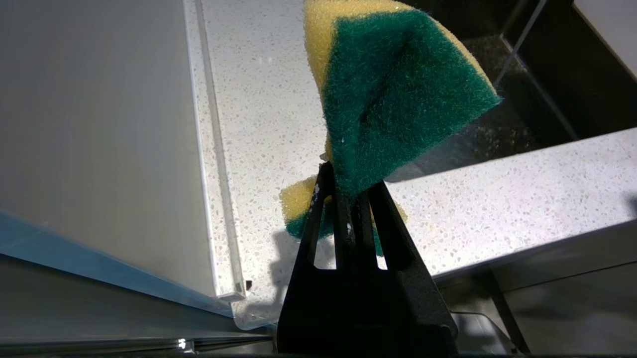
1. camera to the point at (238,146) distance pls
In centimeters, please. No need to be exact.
About 35 centimeters
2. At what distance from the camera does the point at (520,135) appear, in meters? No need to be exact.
About 0.39 meters
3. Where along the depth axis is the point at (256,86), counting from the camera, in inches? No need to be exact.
About 15 inches
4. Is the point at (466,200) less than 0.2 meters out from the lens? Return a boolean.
False
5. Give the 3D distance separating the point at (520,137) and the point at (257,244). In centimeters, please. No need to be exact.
About 33 centimeters
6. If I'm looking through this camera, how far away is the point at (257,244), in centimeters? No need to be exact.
About 31 centimeters
